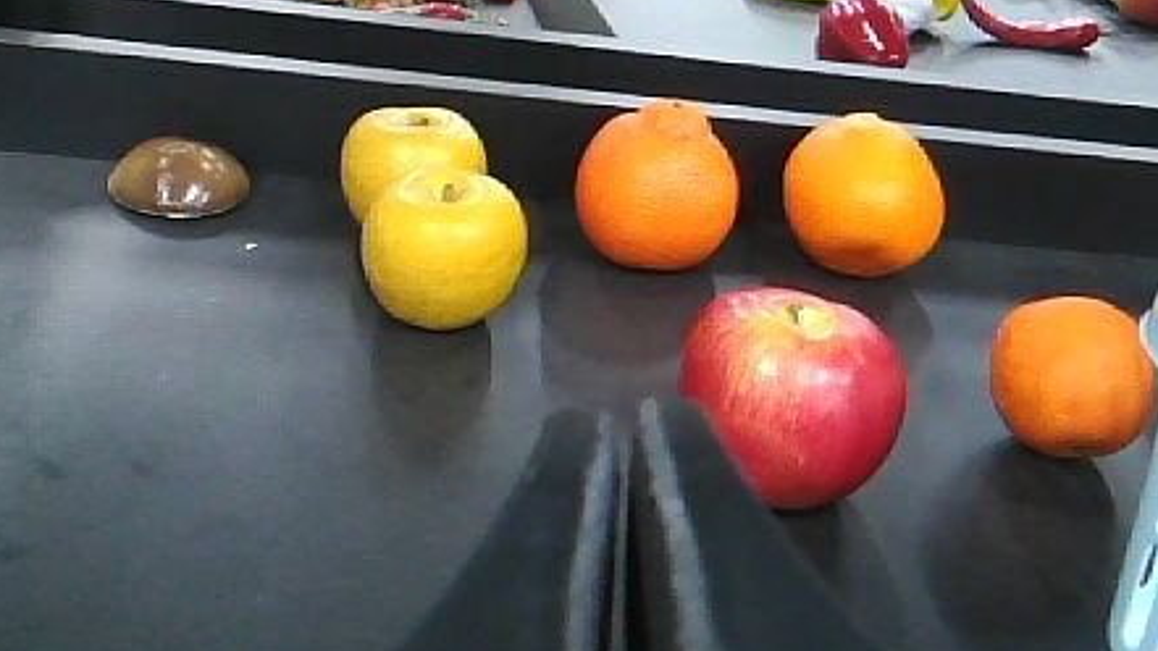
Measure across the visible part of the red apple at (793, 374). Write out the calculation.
Physical size ≈ 9.5 cm
Endpoints: (732, 292), (869, 475)
Apparent size = sqrt((869 - 732)^2 + (475 - 292)^2) = 229 px
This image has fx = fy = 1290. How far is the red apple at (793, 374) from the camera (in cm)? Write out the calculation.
Depth = focal length * physical size / apparent size = 1290 * 9.5 / 229 = 53.5 cm
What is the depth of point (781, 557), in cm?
8.8
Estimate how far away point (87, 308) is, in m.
0.617
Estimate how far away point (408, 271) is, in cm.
62.0
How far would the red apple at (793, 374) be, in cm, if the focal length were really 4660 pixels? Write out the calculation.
Depth = focal length * physical size / apparent size = 4660 * 9.5 / 229 = 193.3 cm
